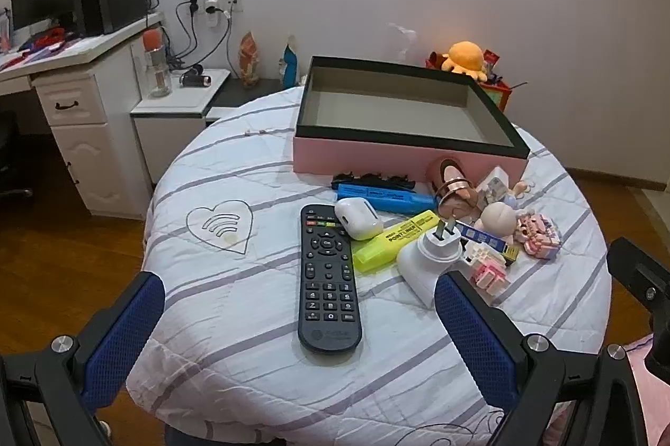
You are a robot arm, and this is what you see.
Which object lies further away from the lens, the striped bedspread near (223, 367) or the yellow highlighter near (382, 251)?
The yellow highlighter.

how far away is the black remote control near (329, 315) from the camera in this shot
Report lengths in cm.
The depth is 21.5 centimeters.

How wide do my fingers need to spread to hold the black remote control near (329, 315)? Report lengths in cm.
Something like 4.1 centimeters.

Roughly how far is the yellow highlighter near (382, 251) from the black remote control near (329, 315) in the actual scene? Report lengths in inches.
Looks like 3.1 inches.

